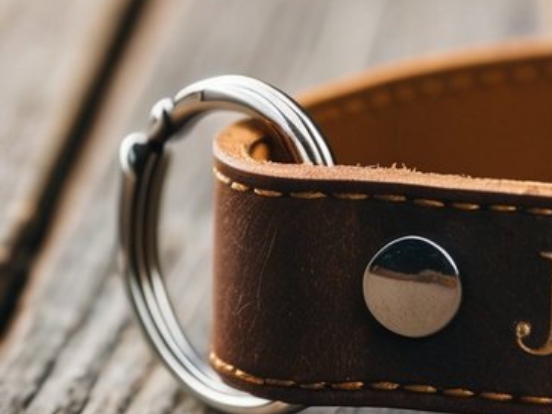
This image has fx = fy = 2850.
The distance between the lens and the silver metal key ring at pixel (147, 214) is 30.4 cm.
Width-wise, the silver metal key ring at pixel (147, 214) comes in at 3.2 cm.
